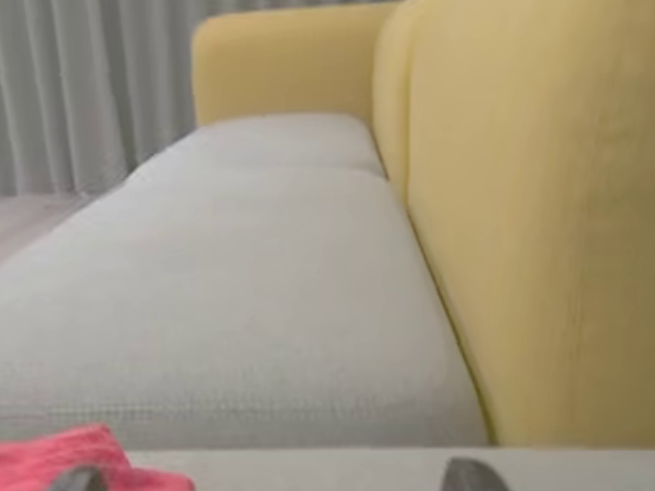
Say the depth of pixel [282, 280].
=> Estimated at 0.84 metres.
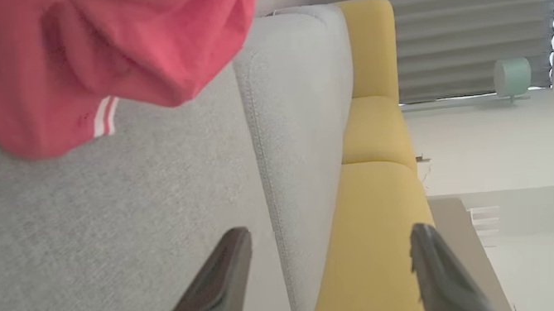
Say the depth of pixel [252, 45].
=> Estimated at 0.66 metres.
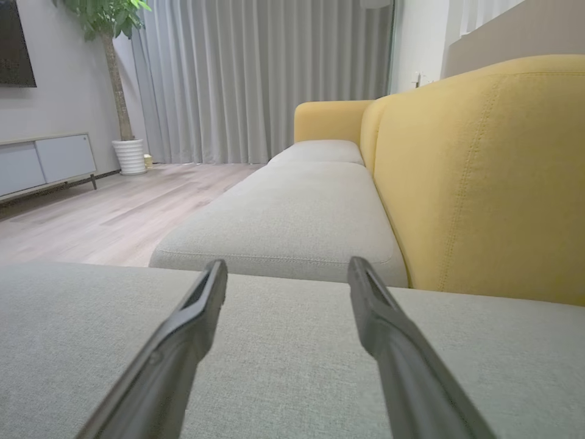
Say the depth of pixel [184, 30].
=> Estimated at 3.60 metres.
